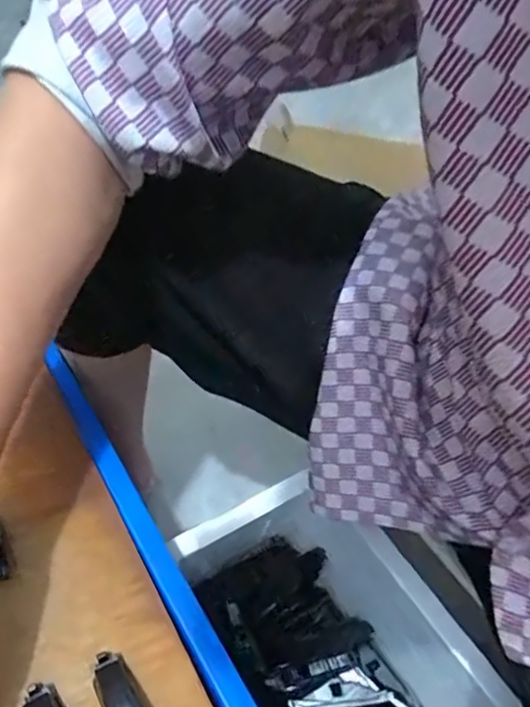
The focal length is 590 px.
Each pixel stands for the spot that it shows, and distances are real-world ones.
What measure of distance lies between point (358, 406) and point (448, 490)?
7.6cm

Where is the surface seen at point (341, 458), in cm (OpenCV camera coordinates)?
(4.5, 7.4, 40.4)

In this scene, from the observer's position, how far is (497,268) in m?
0.225

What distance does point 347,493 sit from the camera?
1.329ft

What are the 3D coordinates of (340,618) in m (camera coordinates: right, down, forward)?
(0.060, 0.237, 0.521)

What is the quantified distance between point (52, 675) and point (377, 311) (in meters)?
0.282

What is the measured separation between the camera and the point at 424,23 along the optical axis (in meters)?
0.202

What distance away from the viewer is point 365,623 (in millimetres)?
533

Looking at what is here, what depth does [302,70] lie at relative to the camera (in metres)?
0.259

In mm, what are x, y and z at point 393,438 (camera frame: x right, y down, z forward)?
(73, 56, 382)

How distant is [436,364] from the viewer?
366 millimetres

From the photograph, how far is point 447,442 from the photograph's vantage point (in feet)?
1.175

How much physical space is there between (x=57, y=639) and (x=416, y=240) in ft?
1.039

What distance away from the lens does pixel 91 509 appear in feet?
1.131

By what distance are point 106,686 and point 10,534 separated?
0.340 feet

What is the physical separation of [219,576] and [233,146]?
0.401m

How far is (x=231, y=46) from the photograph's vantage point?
23.9 cm

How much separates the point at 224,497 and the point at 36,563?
0.415 metres
